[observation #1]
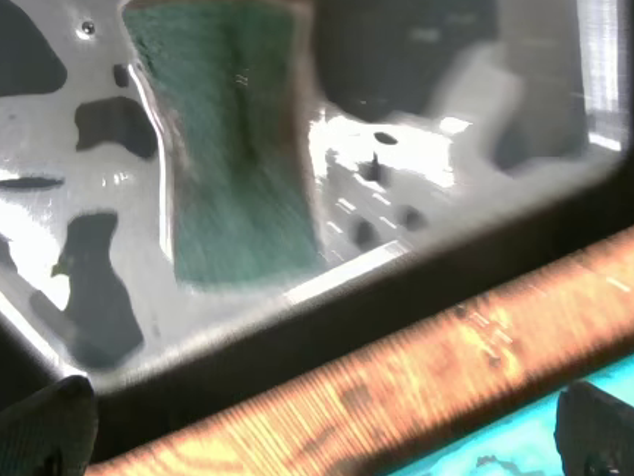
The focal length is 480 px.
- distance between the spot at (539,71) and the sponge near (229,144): 5 inches
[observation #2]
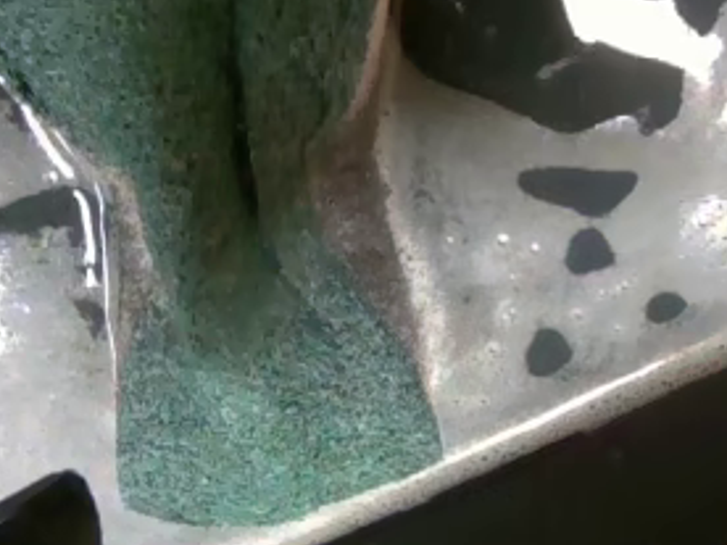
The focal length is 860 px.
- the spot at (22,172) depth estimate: 5 inches
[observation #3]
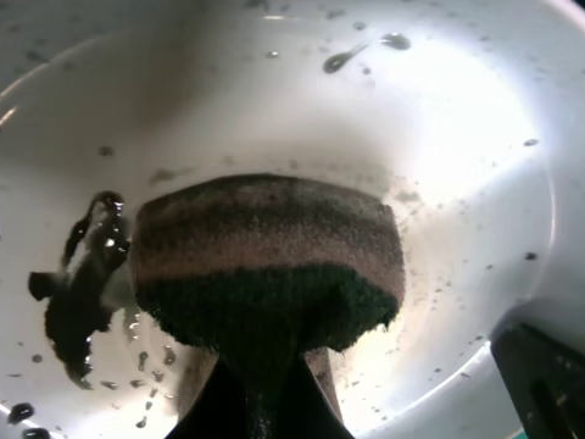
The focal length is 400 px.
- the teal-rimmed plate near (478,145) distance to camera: 4 inches
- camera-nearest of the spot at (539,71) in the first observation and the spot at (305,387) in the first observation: the spot at (539,71) in the first observation
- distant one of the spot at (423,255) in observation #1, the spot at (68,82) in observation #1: the spot at (423,255) in observation #1
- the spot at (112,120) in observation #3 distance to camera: 3 inches
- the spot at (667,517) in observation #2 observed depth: 6 inches
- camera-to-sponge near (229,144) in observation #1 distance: 6 inches
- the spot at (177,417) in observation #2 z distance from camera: 5 inches
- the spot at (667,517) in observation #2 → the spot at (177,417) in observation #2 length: 4 inches
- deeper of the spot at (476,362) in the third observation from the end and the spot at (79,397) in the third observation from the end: the spot at (476,362) in the third observation from the end
